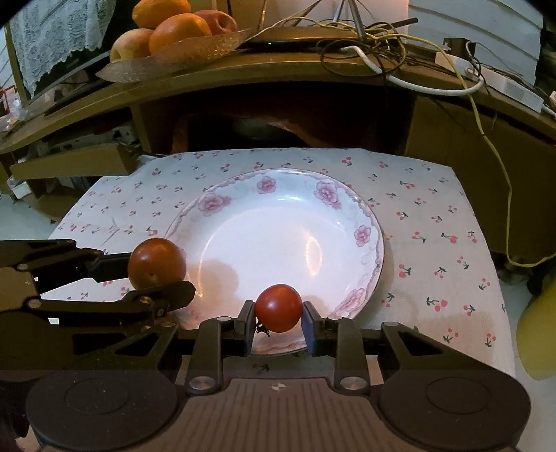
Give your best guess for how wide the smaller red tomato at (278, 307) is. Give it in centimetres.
About 2.5 cm.
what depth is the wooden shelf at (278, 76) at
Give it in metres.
Roughly 0.256 m from the viewpoint.
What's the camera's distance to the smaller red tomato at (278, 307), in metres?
It's about 0.130 m away.
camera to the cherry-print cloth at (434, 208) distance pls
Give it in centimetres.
Somewhere near 24.4 cm.
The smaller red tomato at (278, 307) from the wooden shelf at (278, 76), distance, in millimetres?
I get 261 mm.
